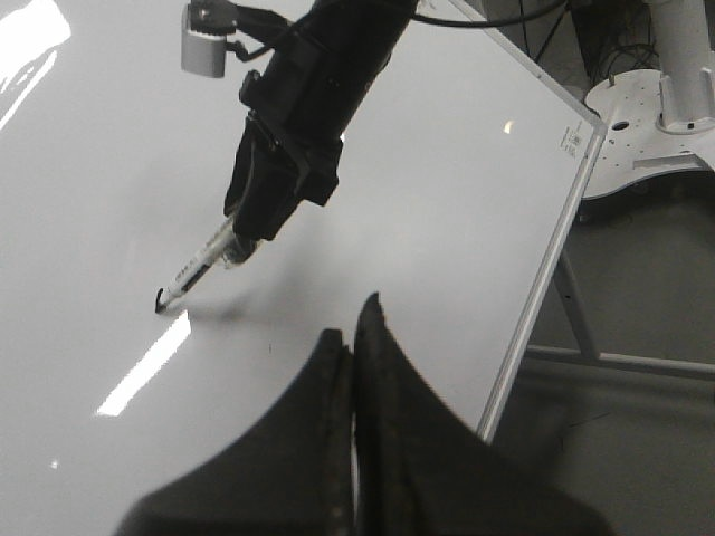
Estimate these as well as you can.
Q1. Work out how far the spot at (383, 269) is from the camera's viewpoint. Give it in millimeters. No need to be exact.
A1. 529

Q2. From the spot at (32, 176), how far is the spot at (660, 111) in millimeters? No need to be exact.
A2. 1801

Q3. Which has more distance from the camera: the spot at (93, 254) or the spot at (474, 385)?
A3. spot at (474, 385)

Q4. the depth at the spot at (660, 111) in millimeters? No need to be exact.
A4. 1725

